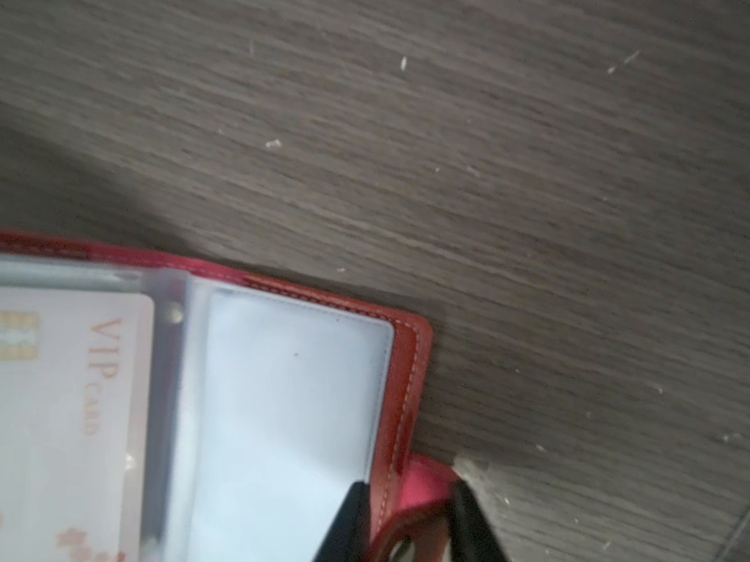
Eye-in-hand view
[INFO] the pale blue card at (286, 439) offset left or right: Left: 41 millimeters.
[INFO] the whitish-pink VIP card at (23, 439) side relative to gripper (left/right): Left.
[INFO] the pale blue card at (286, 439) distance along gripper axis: 17 millimeters.
